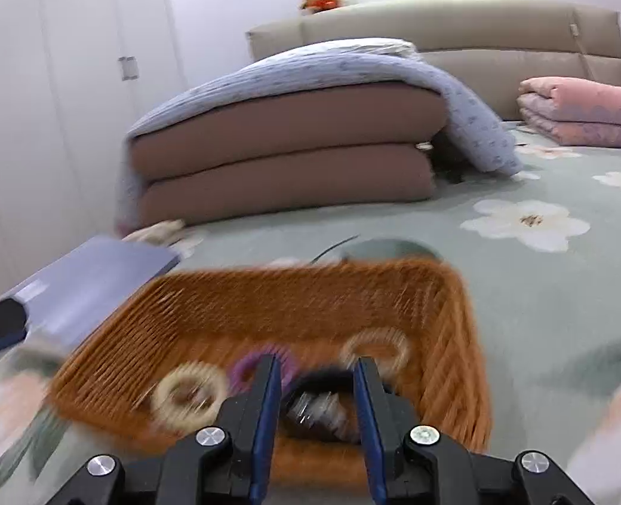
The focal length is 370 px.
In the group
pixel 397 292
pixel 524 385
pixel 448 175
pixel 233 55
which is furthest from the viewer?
pixel 233 55

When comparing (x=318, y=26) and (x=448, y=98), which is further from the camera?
(x=318, y=26)

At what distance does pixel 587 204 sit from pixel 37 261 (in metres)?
1.545

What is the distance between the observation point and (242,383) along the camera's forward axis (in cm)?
24.3

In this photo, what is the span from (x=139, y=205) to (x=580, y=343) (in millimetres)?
816

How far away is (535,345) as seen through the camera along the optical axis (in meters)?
0.250

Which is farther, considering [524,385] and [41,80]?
[41,80]

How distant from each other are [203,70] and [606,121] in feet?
6.466

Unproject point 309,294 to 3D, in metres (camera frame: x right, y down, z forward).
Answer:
(-0.001, 0.035, 0.305)

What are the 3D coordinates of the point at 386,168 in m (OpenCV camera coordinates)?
(0.130, -0.147, 0.616)

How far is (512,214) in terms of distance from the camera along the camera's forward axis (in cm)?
49.8

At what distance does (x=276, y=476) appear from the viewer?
0.455 feet

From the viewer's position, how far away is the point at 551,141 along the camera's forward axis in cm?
99.8

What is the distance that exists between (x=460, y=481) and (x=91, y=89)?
173.1cm

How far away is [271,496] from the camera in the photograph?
7.20 inches

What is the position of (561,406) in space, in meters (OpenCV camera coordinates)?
(0.171, 0.102, 0.190)

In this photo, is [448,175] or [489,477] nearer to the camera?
[489,477]

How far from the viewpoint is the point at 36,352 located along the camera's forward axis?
1.235ft

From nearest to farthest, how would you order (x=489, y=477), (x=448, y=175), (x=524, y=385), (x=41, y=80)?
1. (x=489, y=477)
2. (x=524, y=385)
3. (x=448, y=175)
4. (x=41, y=80)

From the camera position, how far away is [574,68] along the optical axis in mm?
1214

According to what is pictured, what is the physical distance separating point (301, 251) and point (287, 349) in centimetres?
22.4

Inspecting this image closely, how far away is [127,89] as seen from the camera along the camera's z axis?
148.6 centimetres

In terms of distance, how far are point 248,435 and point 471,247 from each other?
0.409m
